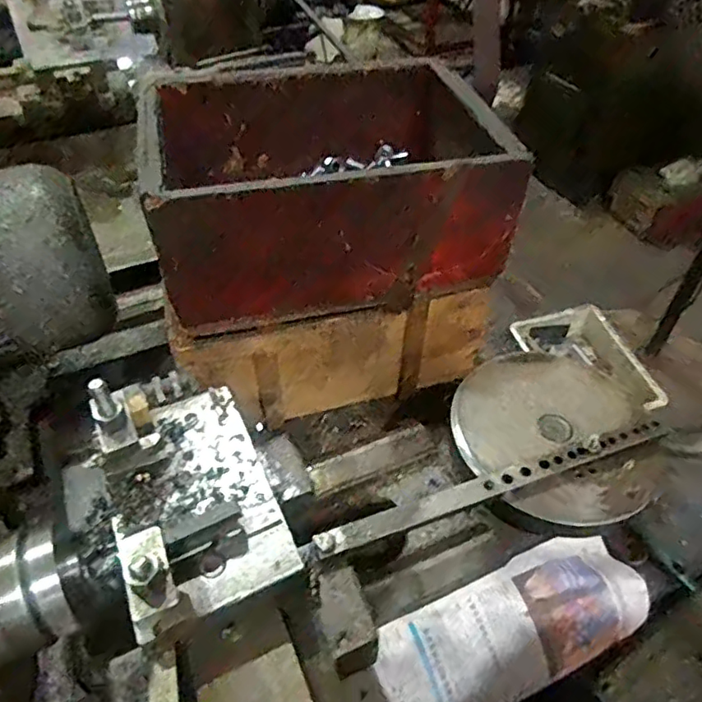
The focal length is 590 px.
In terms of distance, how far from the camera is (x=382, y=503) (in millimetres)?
552

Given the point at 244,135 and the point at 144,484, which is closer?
the point at 144,484

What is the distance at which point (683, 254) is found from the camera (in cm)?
225.4

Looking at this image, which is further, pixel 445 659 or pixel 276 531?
pixel 445 659

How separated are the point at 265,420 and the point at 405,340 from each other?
189 mm

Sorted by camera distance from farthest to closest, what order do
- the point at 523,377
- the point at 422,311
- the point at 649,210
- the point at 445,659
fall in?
the point at 649,210
the point at 422,311
the point at 523,377
the point at 445,659

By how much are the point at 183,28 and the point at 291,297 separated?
791 mm

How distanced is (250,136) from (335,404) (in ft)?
1.09

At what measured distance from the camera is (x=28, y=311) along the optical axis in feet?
1.83

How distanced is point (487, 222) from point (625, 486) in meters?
0.28

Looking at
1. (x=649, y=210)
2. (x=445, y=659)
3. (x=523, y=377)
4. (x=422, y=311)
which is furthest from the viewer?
(x=649, y=210)

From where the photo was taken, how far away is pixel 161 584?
0.35 meters

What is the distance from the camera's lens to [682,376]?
1.72 m

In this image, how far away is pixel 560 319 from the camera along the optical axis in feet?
2.59

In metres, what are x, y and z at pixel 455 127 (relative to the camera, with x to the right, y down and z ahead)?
(0.134, -0.285, 0.755)

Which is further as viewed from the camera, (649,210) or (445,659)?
(649,210)

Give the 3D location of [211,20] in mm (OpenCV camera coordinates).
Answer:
(-257, -608, 1088)

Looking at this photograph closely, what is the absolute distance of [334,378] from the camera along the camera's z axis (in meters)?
0.69

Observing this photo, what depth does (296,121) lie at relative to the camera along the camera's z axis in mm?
697

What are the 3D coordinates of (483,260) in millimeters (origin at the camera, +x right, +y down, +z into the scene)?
(140, -95, 625)

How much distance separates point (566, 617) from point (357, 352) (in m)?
0.34

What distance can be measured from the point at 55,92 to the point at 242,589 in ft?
3.15

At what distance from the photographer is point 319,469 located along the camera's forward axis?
547mm
